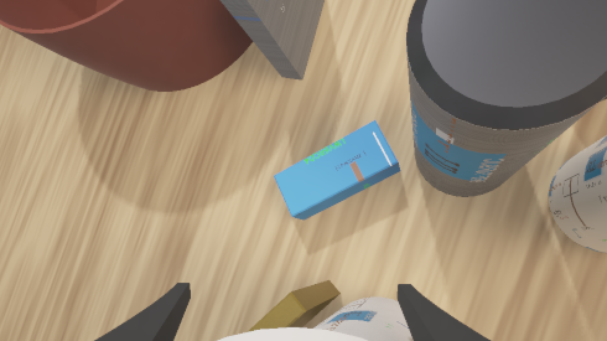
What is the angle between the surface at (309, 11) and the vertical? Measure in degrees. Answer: 0
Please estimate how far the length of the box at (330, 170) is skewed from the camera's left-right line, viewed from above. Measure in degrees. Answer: 25
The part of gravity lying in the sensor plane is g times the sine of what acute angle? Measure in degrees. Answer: 20
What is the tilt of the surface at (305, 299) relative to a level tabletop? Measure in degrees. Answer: 89
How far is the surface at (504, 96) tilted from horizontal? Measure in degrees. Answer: 0
